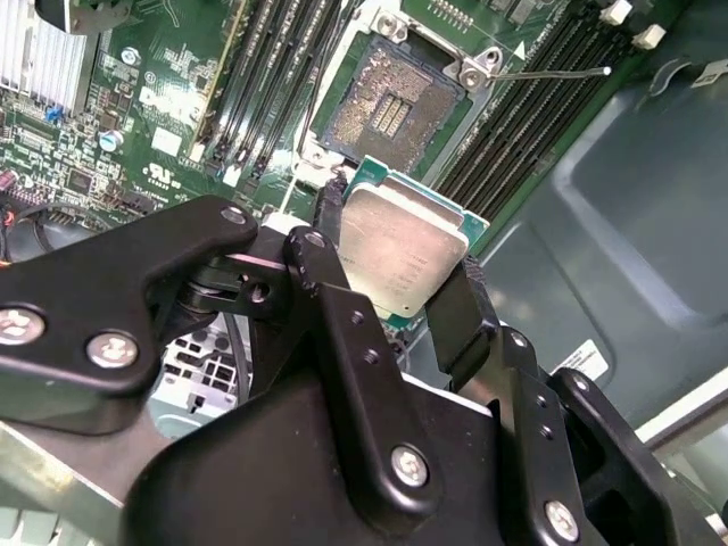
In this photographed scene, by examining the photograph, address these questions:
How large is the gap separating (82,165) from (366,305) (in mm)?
221

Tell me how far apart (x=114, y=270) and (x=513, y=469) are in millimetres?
75

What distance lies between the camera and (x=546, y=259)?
0.220 m

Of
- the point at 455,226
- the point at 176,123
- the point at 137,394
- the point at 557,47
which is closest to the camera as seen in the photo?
the point at 137,394

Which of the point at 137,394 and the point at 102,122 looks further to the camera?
the point at 102,122

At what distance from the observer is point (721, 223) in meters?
0.150

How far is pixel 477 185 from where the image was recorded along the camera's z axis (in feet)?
0.808

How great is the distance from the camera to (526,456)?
3.03 inches

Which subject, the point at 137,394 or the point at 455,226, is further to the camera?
the point at 455,226

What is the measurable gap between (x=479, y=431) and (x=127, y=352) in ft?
0.210

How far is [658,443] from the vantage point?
0.440 feet

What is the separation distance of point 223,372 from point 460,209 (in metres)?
0.237

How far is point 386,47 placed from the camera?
206 millimetres

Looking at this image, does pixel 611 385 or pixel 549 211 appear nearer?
pixel 611 385

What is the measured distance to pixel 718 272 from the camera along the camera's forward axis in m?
0.143

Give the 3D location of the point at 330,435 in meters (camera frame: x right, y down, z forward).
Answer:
(-0.005, 0.025, 0.069)

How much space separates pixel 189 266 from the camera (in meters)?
0.089

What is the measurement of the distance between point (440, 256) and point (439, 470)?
89 mm

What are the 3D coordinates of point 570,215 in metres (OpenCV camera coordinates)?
(0.101, -0.027, 0.218)

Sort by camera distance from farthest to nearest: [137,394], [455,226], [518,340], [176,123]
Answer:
1. [176,123]
2. [455,226]
3. [518,340]
4. [137,394]

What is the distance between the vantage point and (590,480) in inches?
3.90

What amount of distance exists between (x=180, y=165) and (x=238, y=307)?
16.5cm

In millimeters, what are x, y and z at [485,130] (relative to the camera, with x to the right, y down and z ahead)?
(63, -72, 229)
